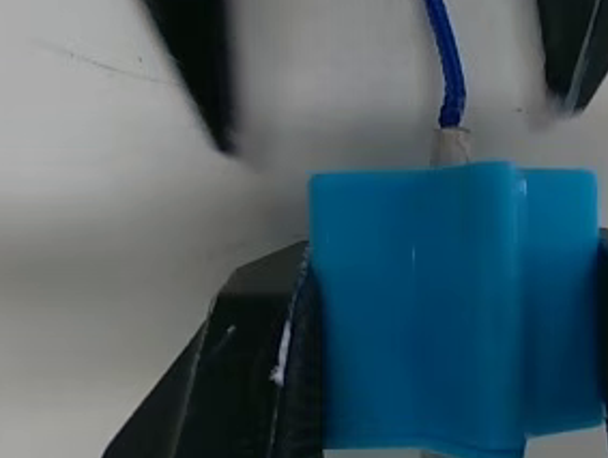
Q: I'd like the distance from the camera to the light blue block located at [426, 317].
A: 8.6 cm
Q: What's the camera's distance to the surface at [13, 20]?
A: 10.8 cm
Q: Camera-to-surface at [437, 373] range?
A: 8.6 cm
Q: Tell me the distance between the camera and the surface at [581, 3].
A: 9.2 cm
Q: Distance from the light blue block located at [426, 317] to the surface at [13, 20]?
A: 6.4 cm
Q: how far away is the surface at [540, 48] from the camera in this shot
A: 10.7 cm
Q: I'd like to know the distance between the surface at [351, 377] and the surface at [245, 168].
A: 3.3 cm
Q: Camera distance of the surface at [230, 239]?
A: 10.8 cm
